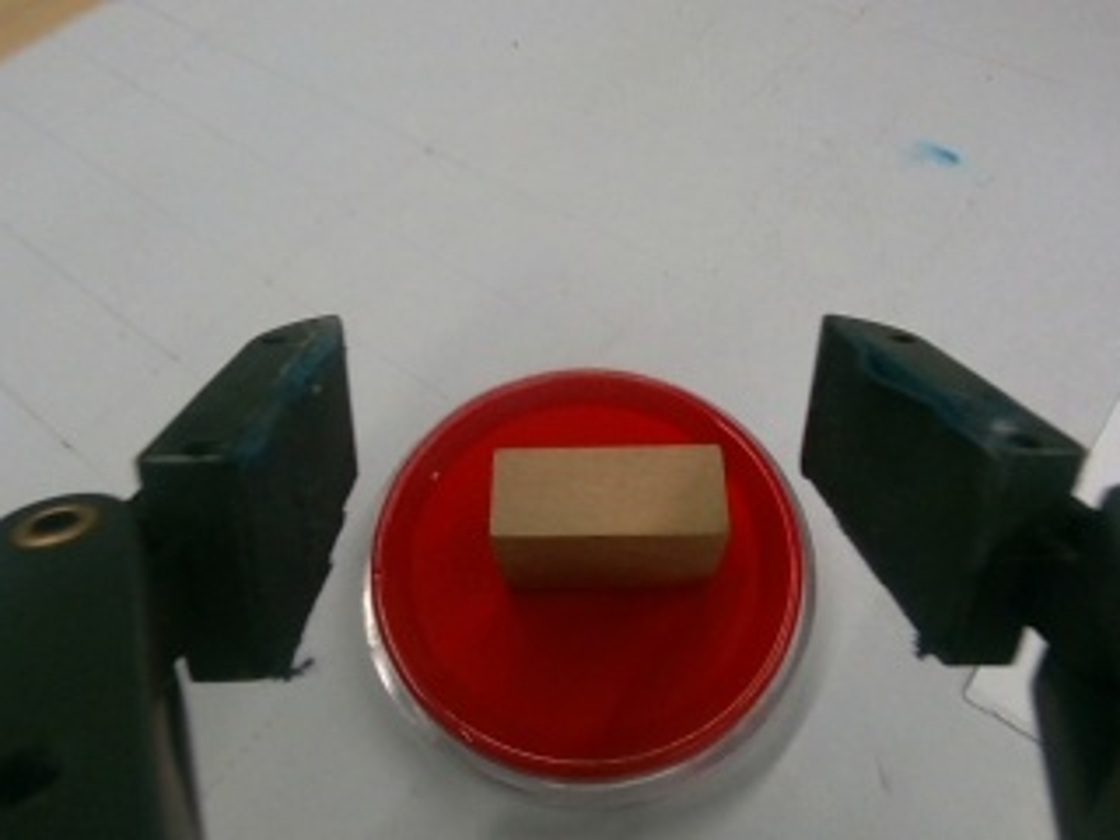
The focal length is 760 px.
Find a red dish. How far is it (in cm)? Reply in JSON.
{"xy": [589, 687], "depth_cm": 12.3}
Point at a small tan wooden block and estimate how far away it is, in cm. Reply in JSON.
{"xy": [607, 516], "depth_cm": 11.3}
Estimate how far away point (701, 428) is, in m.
0.147
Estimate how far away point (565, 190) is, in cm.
20.3
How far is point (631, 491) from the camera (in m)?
0.115
